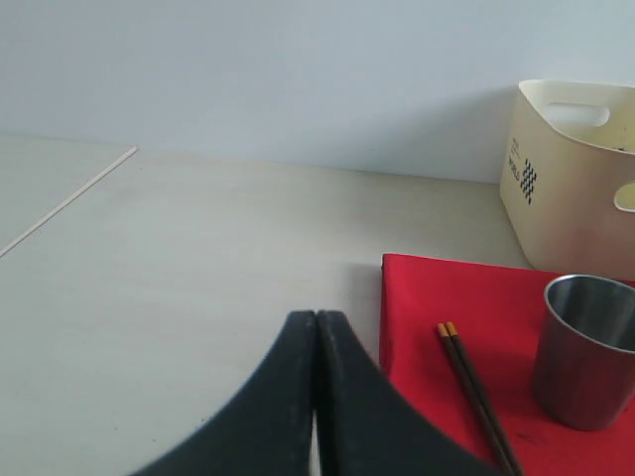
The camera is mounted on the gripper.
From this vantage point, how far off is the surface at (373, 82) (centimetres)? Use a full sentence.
Measured from the camera, the surface at (373, 82) is 58.5 cm away.
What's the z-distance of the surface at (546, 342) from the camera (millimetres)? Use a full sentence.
The estimated depth of the surface at (546, 342) from the camera is 305 mm.
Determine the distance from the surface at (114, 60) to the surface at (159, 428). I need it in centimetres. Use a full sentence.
The estimated distance from the surface at (159, 428) to the surface at (114, 60) is 47.8 cm.
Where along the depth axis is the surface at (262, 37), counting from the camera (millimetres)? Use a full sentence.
Looking through the camera, the surface at (262, 37) is about 576 mm away.
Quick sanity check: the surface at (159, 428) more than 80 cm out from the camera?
no
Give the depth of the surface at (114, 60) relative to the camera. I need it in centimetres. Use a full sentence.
The distance from the camera to the surface at (114, 60) is 61.9 cm.
